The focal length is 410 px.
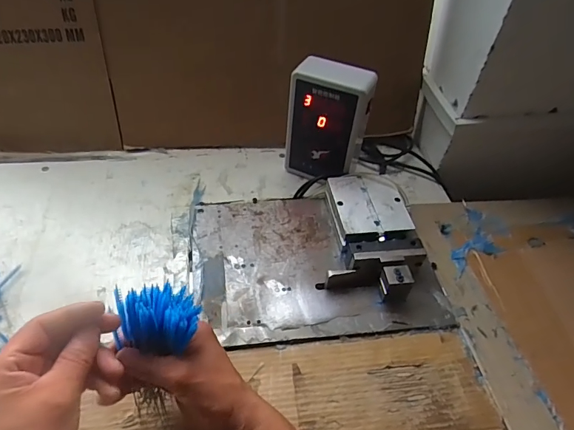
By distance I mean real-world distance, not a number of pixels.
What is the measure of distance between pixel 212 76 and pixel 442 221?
0.43 meters

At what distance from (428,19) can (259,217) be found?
423 mm

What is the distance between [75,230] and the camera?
0.58 meters

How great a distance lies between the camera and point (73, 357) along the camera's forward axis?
299 mm

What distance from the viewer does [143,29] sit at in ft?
2.07

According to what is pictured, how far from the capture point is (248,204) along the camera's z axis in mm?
622

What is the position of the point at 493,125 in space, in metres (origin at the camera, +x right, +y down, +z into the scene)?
(0.567, -0.248, 1.163)

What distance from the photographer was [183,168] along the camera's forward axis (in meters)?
0.69

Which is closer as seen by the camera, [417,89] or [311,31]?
[311,31]

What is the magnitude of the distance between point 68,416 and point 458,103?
2.079 feet

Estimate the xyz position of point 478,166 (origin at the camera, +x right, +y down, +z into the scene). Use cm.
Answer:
(56.0, -14.2, 123.1)

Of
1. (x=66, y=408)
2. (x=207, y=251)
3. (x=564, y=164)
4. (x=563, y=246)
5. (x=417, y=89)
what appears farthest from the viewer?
(x=564, y=164)

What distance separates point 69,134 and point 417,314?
626 millimetres

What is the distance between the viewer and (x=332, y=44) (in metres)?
0.65

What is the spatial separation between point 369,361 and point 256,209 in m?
0.27

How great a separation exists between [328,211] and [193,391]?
34.7 centimetres

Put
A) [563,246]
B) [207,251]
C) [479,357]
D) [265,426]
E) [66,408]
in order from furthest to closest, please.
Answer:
[563,246], [207,251], [479,357], [265,426], [66,408]

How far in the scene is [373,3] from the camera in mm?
631

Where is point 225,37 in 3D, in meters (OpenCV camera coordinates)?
(-0.098, -0.282, 0.648)

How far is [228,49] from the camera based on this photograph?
658 millimetres

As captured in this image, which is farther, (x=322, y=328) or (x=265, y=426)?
(x=322, y=328)

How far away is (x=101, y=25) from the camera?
0.62 m

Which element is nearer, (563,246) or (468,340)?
(468,340)
